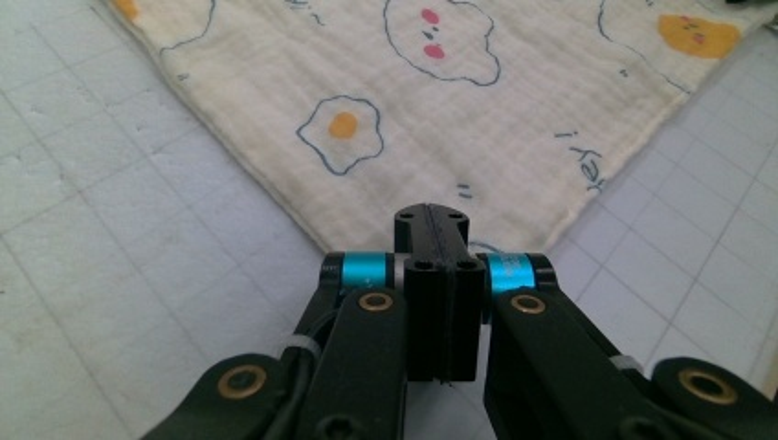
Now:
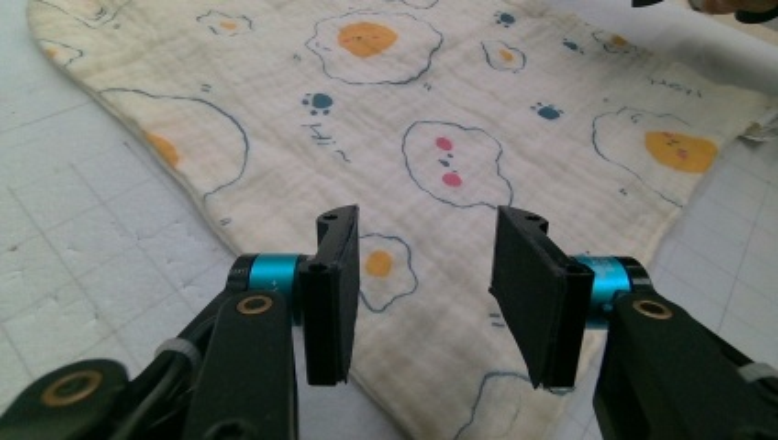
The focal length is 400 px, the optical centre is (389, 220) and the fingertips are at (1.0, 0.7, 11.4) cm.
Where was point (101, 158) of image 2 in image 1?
[66, 22]
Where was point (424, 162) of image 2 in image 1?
[406, 30]
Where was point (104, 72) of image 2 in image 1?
out of view
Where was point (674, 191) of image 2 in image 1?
[682, 77]
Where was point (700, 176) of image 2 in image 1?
[715, 62]
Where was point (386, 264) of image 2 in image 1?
[350, 126]
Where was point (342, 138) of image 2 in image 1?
[318, 2]
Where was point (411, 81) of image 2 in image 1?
out of view
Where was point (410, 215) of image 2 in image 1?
[382, 78]
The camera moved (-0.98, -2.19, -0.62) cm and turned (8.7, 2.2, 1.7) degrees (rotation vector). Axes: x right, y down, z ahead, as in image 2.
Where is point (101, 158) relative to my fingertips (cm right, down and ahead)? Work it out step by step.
In image 1: (66, 22)
Lens distortion: small
Without the rotation = (66, 22) rotated by (-8.7, -2.2, -1.7) degrees = (55, 97)
Parallax in y = 97 - 158 = -61 px
Pixels from centre = 97 - 220 = -123 px
Depth = (focal length × move down - pixels from centre × move ahead) / parallax = (400 × (-2.19) - (-123) × (-0.62)) / (-61) = (-876 - 76.26) / (-61) = -952.26 / (-61) = 15.6 cm
Right of the camera = (x - centre x) × depth / focal length = (101 - 389) × 15.6 / 400 = -11.2 cm
Down from the camera = (y - centre y) × depth / focal length = (158 - 220) × 15.6 / 400 = -2.4 cm
Offset = (right, down, depth) - fingertips = (-11.2, -2.4, 15.6) - (1.0, 0.7, 11.4) = (-12.2, -3.1, 4.2) cm
If I closed now, would that point be between the fingertips? no
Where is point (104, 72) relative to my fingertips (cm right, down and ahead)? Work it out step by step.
In image 1: out of view, so can't triangulate
Estimated depth ≈ 18.2 cm
Right of the camera = (x - centre x) × depth / focal length = (104 - 389) × 18.2 / 400 = -13.0 cm
Down from the camera = (y - centre y) × depth / focal length = (72 - 220) × 18.2 / 400 = -6.7 cm
Offset = (right, down, depth) - fingertips = (-13.0, -6.7, 18.2) - (1.0, 0.7, 11.4) = (-14.0, -7.4, 6.8) cm
If I closed now, would that point be between the fingertips? no
